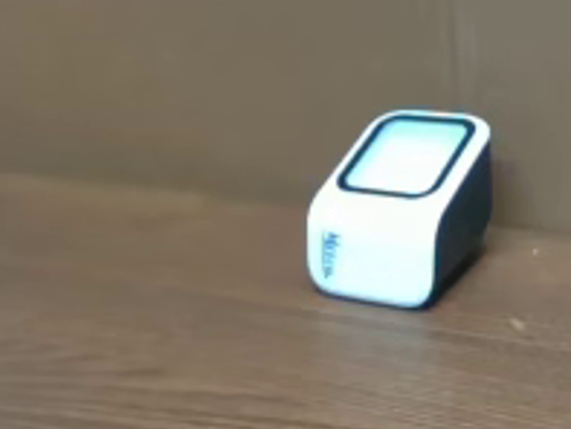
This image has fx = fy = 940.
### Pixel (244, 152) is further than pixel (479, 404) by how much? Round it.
34cm.

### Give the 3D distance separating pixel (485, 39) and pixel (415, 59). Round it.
Just about 6cm.

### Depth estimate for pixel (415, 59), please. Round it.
68cm, roughly.

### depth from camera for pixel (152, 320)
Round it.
60cm, roughly.

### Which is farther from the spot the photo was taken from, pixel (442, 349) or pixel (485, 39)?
It would be pixel (485, 39).

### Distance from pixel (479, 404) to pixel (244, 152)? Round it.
The distance is about 39cm.

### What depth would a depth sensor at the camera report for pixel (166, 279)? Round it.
66cm from the camera.

